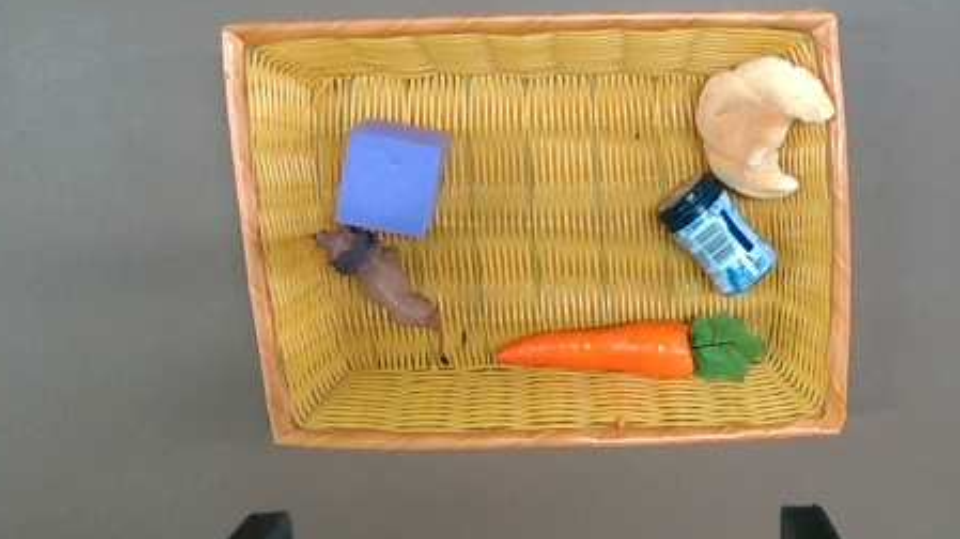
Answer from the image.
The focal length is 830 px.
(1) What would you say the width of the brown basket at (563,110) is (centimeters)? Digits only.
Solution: 39.6
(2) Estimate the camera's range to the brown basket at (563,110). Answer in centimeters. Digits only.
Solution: 59.1
